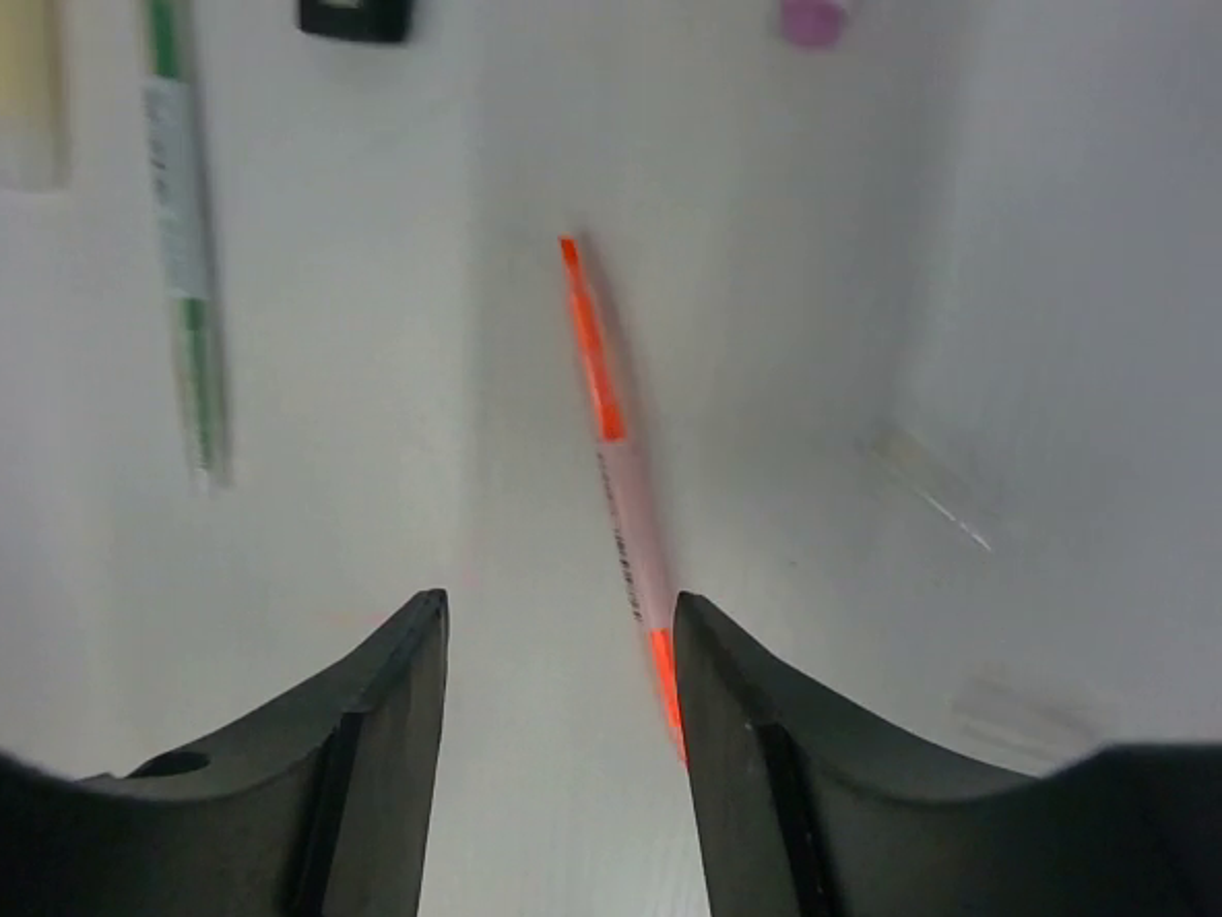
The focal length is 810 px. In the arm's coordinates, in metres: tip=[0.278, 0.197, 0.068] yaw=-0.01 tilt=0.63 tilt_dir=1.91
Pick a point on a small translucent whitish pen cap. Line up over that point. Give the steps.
Small translucent whitish pen cap: pixel (5, 42)
Going straight down, the gripper lands at: (617, 523)
Offset right in the image ≈ -0.139 m
Offset up in the image ≈ 0.113 m
Image right, in the arm's axes = (cos(yaw), sin(yaw)) = (cos(-0.01), sin(-0.01)) = (1.000, -0.010)
Image up, in the arm's axes = (-sin(yaw), cos(yaw)) = (0.010, 1.000)
Move = offset right × image right + offset up × image up = -0.139 × (1.000, -0.010) + 0.113 × (0.010, 1.000) = (-0.138, 0.114) m
Target = tip + move = (0.278, 0.197) + (-0.138, 0.114) = (0.140, 0.311) m
Length of the move = √((-0.138)² + 0.114²) = 0.179 m
Lined up before the move (within 0.02 m)? 0.179 ≥ 0.02, so no
